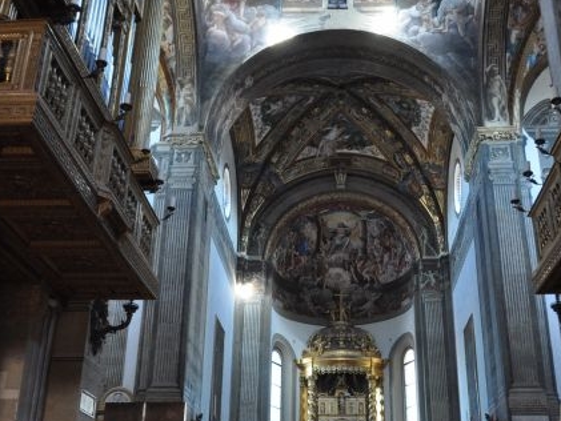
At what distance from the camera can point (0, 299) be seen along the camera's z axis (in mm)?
11095

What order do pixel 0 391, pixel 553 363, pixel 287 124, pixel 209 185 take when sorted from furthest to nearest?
pixel 287 124 → pixel 209 185 → pixel 553 363 → pixel 0 391

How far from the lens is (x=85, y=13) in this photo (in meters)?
10.3

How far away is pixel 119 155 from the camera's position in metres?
10.2

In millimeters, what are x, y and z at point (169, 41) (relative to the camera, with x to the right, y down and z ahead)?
(-2664, -4071, 19040)

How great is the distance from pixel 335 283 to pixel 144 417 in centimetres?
2152

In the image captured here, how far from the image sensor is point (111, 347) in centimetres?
1699

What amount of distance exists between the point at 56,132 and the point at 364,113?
18720mm

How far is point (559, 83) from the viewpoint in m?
11.1

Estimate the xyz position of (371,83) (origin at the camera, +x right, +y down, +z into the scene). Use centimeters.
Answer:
(287, -402, 2462)

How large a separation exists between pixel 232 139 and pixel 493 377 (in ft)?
40.1

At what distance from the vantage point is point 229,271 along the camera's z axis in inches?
1012

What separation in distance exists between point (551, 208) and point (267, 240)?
18.2 meters

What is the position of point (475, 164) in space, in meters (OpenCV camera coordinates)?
(4.94, -1.17, 19.68)

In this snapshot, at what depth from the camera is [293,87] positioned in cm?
2494

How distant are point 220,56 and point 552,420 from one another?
12.0 meters

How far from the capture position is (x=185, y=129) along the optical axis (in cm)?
1961

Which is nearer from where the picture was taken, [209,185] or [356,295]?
[209,185]

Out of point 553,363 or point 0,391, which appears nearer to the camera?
point 0,391

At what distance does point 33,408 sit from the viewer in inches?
439

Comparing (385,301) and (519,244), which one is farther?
(385,301)

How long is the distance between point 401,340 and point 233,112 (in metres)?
12.4

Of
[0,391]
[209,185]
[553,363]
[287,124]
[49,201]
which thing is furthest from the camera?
[287,124]
